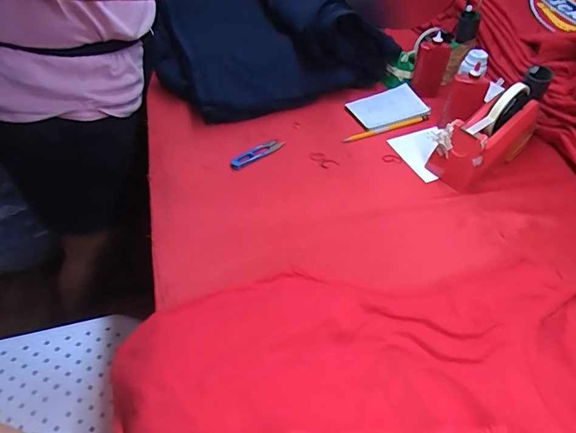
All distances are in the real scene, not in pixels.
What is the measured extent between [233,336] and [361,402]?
0.485 ft

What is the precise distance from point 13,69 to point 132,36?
0.191 meters

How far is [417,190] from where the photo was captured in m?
0.662

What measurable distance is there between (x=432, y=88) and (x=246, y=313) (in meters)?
0.590

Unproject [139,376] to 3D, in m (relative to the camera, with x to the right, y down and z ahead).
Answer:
(-0.154, 0.166, 0.445)

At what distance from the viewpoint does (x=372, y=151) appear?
712 mm

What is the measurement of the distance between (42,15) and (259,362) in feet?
1.783

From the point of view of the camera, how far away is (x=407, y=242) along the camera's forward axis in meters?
0.586

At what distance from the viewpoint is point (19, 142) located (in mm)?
693

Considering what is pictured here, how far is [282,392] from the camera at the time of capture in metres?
0.417

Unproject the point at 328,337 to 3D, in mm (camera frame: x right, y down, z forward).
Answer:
(44, 132, 466)

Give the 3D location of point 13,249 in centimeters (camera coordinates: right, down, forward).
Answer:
(-89.1, 10.7, 138.5)

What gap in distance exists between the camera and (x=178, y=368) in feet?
1.437

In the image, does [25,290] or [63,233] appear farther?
[25,290]

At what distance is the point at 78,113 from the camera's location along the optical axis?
2.195 feet

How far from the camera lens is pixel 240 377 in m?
0.428

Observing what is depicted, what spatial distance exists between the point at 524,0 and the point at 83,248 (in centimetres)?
105.2

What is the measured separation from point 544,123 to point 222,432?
0.703 metres

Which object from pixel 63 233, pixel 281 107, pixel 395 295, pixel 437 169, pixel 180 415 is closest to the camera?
pixel 180 415

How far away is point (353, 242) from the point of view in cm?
57.6

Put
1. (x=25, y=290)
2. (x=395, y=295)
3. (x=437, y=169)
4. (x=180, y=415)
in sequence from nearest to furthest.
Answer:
1. (x=180, y=415)
2. (x=395, y=295)
3. (x=437, y=169)
4. (x=25, y=290)

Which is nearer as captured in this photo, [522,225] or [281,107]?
[522,225]

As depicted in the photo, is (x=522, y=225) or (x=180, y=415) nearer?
(x=180, y=415)
